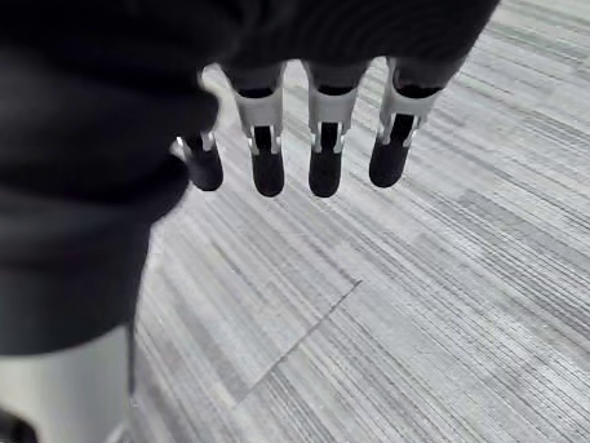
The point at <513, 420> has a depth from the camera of 44.2 centimetres.
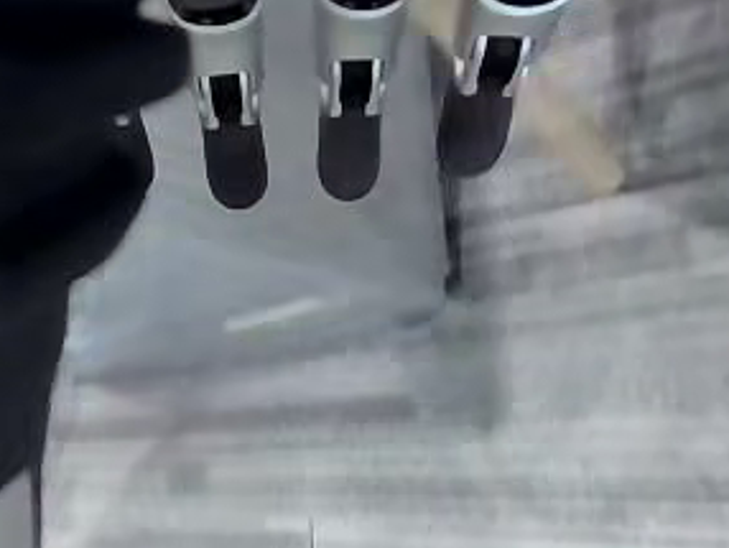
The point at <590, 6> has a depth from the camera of 64.2 centimetres.
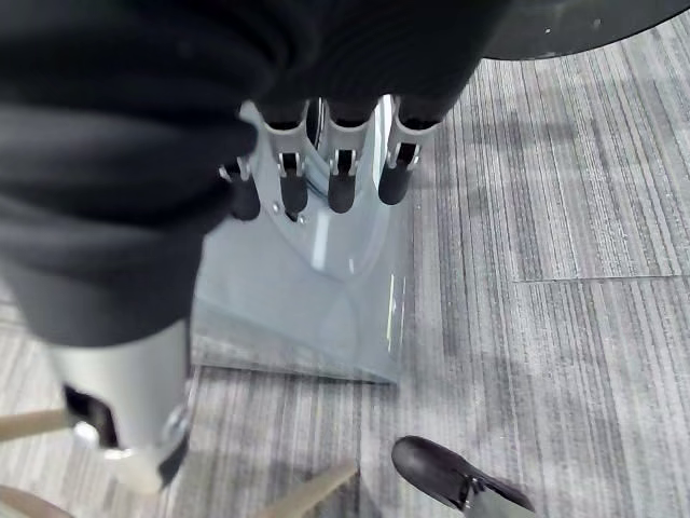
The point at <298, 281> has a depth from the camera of 24.5 centimetres.
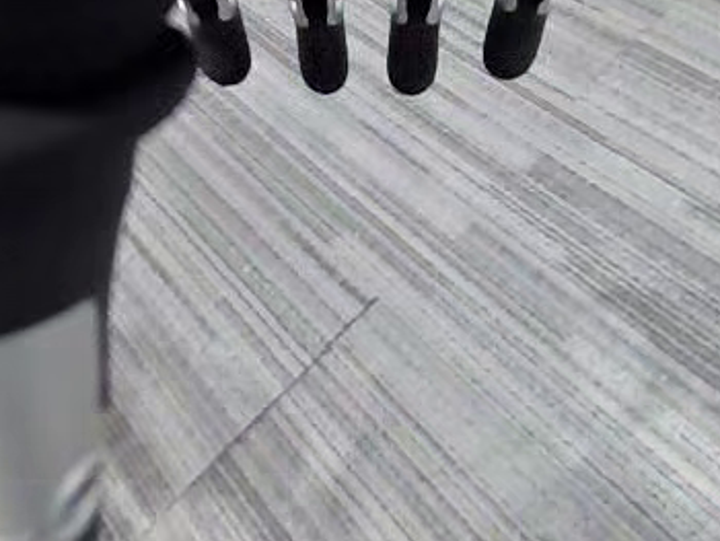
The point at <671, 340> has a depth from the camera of 49.2 centimetres.
